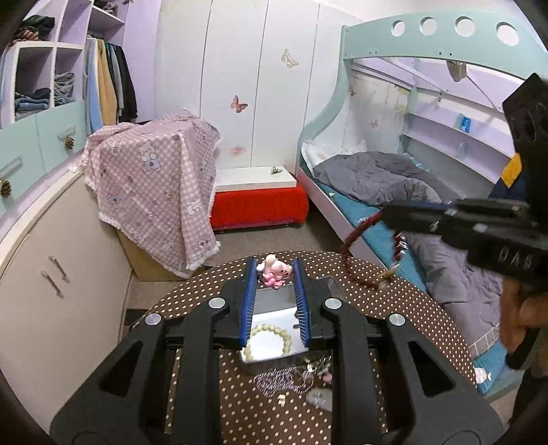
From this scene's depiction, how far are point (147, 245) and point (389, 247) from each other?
114.7 cm

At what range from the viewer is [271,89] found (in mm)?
1342

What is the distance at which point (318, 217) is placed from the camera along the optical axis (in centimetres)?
177.5

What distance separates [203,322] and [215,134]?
4.554 ft

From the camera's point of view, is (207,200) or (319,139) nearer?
(207,200)

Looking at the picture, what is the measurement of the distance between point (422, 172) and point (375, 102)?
766mm

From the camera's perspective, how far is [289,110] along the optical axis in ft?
4.795

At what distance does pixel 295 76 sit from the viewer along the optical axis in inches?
52.00

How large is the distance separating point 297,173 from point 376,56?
110.6 cm

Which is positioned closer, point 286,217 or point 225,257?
point 225,257

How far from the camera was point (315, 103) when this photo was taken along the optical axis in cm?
147.3

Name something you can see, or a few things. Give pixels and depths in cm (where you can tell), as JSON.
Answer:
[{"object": "round table", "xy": [394, 301], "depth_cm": 31.0}, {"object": "shallow mirror-bottomed tray", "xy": [271, 356]}, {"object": "bunk bed", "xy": [394, 181], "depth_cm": 108.4}, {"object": "pale green bead bracelet", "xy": [271, 339]}, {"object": "pink plush charm", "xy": [274, 272], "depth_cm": 11.6}, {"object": "pink checked cloth", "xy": [154, 185], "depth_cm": 77.2}]

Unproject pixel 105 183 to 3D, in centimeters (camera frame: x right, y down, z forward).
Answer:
(-72.9, -12.4, 69.4)

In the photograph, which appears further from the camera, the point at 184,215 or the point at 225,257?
the point at 225,257

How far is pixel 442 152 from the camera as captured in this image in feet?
4.360

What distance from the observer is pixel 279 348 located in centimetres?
24.1

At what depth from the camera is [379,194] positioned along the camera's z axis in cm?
112.1

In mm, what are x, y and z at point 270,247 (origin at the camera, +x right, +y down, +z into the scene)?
(-28, 240, 1431)
